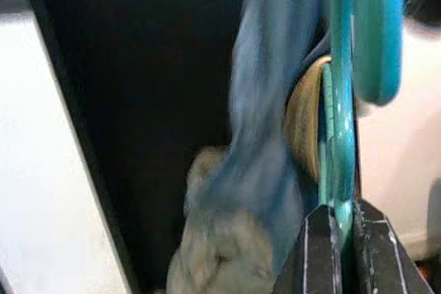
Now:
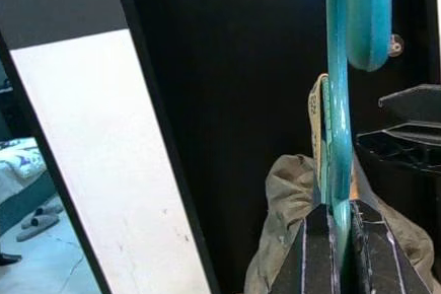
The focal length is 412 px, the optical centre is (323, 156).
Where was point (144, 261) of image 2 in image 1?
[54, 264]
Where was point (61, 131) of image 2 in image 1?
out of view
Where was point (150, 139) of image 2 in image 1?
[60, 136]
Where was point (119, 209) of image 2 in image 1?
[24, 211]
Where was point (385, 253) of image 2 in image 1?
on the gripper
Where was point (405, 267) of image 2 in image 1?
on the gripper
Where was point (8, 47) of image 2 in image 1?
out of view
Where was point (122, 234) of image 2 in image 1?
[28, 238]
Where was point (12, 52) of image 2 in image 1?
out of view
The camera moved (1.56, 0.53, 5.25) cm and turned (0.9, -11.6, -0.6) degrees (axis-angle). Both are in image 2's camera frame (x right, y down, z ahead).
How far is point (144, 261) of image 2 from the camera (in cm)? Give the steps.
Match in image 1: (54, 264)
Lens distortion: too large to triangulate
Estimated depth ≈ 115.4 cm
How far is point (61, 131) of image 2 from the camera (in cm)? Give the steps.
Match in image 1: out of view, so can't triangulate
Estimated depth ≈ 103.7 cm
